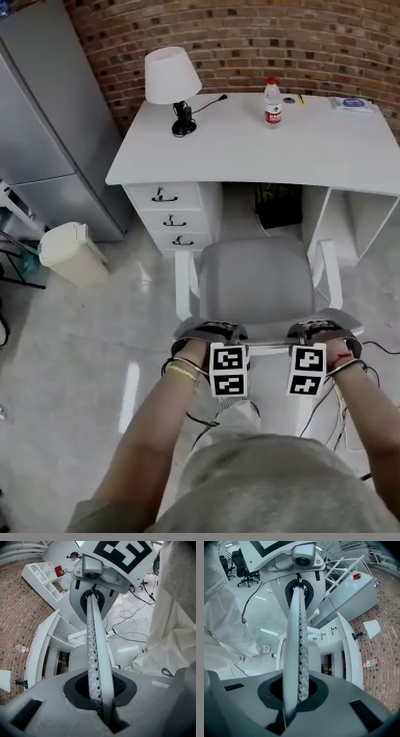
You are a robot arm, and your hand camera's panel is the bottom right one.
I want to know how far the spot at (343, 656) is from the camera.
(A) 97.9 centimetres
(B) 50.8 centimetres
A
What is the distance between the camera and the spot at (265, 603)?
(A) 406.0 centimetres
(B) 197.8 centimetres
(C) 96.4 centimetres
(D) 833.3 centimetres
C
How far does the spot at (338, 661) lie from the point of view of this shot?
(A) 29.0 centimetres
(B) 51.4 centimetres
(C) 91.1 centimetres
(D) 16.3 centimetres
C
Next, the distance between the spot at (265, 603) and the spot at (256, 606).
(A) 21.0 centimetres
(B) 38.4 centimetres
A
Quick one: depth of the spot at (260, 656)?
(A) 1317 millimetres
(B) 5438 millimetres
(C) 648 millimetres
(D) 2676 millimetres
C
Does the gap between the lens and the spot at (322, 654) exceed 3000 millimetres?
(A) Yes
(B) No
B
